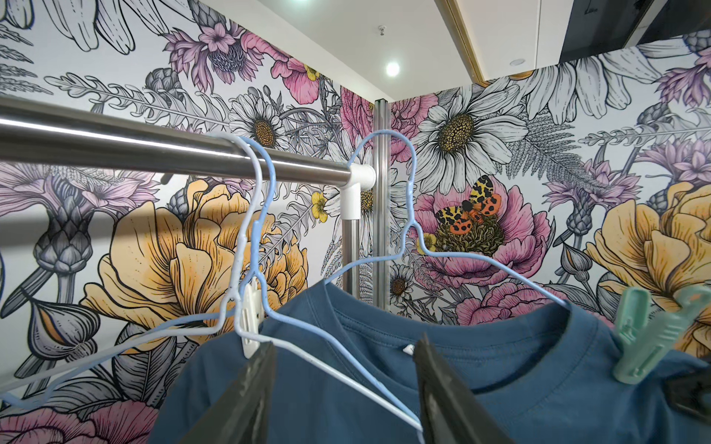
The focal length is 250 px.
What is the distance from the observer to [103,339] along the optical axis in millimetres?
276

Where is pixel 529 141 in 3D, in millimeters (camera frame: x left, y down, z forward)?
(-405, -154, 554)

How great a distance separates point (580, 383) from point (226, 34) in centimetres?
55.0

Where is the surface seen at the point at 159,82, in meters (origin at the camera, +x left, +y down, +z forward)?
(0.239, -0.158, 0.316)

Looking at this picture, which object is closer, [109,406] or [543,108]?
[109,406]

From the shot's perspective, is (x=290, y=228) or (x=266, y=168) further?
(x=290, y=228)

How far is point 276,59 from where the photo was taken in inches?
18.14

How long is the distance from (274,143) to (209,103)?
0.12m

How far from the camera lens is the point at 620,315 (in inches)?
6.91

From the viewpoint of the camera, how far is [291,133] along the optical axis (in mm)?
492

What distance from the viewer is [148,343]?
309mm

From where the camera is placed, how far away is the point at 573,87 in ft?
1.67

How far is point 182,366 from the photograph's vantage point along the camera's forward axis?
1.109 feet

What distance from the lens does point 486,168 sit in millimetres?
605

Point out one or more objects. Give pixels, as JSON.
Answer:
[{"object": "white ceiling", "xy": [423, 30]}]

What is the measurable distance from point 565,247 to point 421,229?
0.996ft

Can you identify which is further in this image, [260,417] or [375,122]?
[375,122]

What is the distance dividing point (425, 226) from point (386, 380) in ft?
1.82
